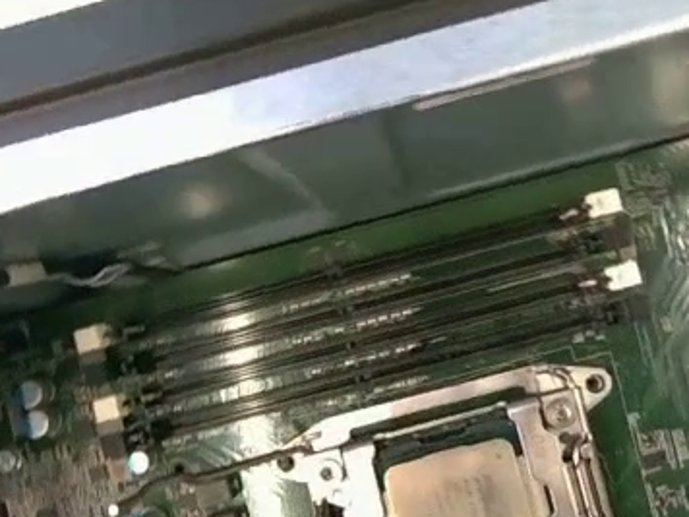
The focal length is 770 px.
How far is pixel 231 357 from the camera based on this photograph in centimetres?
23.0

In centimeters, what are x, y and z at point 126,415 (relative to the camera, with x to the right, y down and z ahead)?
(-6.1, 4.4, 22.1)

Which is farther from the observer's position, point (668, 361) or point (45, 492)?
point (45, 492)

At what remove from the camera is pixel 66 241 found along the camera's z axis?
177mm

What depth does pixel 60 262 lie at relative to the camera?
20.1 centimetres

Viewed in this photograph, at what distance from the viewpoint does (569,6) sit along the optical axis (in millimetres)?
78

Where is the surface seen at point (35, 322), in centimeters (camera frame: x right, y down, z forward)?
(-9.2, 1.9, 24.0)

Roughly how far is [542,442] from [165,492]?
11.2cm

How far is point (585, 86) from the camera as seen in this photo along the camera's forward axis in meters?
0.134

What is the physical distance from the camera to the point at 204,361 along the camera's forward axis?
0.758 ft

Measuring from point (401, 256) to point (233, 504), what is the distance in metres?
0.088

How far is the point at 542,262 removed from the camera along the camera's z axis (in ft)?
0.716

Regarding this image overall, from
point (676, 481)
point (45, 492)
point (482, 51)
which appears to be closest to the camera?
point (482, 51)

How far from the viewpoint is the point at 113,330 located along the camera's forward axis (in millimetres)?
222

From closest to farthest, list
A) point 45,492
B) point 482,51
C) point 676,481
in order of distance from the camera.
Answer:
1. point 482,51
2. point 676,481
3. point 45,492

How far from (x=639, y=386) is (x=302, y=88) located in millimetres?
172

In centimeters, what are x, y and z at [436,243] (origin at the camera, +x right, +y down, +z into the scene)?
(2.7, -0.4, 22.4)

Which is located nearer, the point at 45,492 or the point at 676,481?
the point at 676,481

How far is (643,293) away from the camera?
8.58 inches

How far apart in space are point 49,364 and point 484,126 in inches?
6.22

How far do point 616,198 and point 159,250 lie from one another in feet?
0.410

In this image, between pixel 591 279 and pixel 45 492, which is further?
pixel 45 492

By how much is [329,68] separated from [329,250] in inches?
5.86
